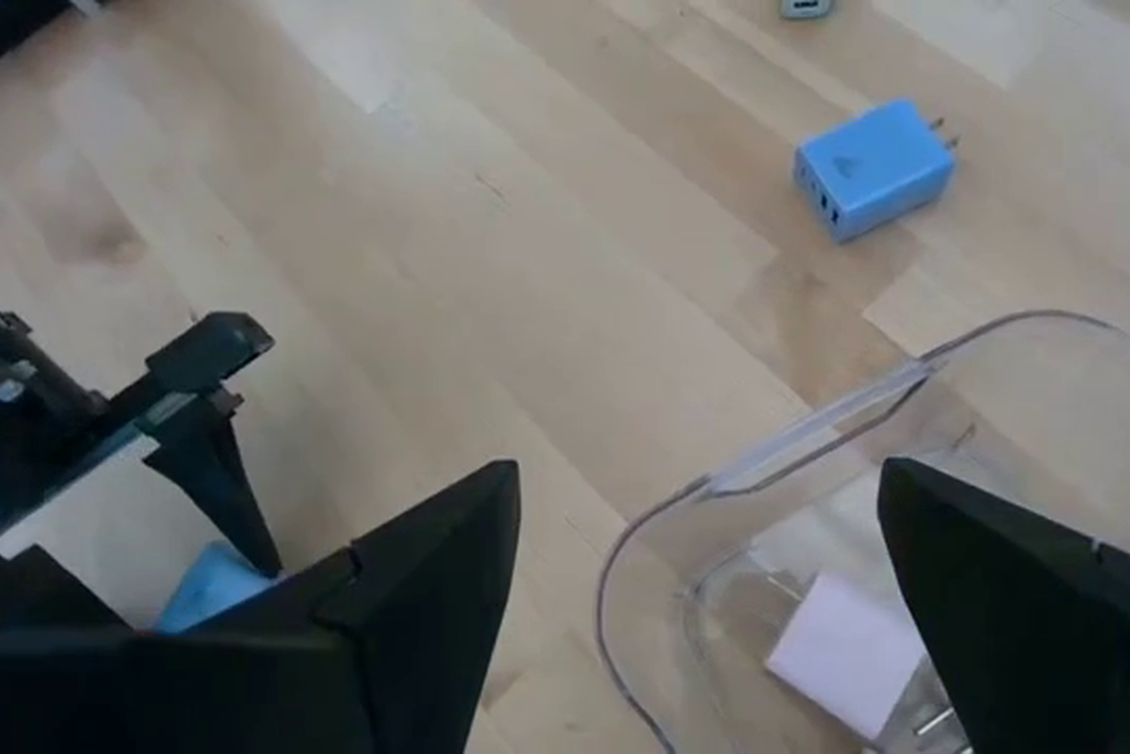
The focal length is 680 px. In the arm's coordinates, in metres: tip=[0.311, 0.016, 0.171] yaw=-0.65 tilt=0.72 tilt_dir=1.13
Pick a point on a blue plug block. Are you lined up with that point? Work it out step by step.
Blue plug block: pixel (871, 166)
Going straight down, the gripper lands at: (749, 566)
Error right in the picture ~ 0.064 m
Error up in the picture ~ 0.169 m
Picture right, in the arm's axes = (cos(yaw), sin(yaw)) = (cos(-0.65), sin(-0.65)) = (0.796, -0.605)
Picture up, in the arm's axes = (-sin(yaw), cos(yaw)) = (0.605, 0.796)
Move = error right * picture right + error up * picture up = 0.064 * (0.796, -0.605) + 0.169 * (0.605, 0.796) = (0.153, 0.096) m
New position = tip + move = (0.311, 0.016) + (0.153, 0.096) = (0.464, 0.112) m
Distance to move = sqrt(0.153**2 + 0.096**2) = 0.181 m
Lined up (within 0.02 m)? 0.181 >= 0.02, so no
